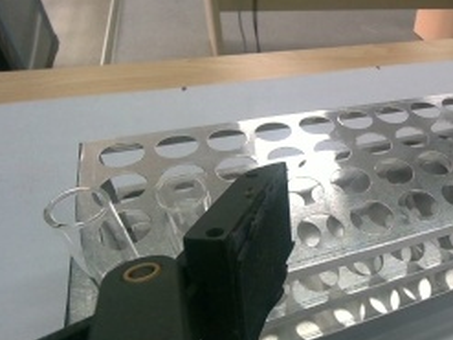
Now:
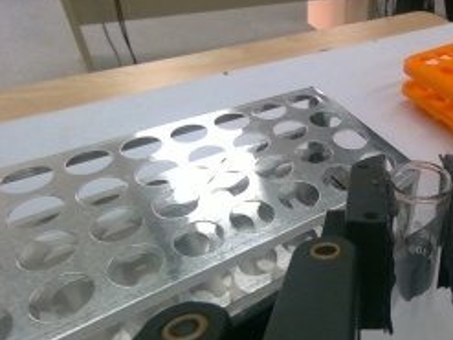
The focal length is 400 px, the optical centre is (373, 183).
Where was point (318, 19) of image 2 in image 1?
[425, 28]
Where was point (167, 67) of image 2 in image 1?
[322, 55]
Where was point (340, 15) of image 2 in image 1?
[449, 27]
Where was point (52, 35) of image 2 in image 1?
[190, 18]
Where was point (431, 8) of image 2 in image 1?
out of view
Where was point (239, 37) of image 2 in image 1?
[348, 37]
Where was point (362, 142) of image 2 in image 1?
out of view
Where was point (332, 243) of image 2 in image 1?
on the gripper
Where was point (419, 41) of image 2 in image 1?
out of view
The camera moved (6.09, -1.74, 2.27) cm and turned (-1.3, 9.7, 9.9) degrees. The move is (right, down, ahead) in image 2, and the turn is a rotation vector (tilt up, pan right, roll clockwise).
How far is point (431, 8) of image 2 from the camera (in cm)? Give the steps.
In image 1: out of view, so can't triangulate
Depth ≈ 149.3 cm
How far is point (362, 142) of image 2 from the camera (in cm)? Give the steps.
In image 1: out of view, so can't triangulate
Depth ≈ 21.9 cm
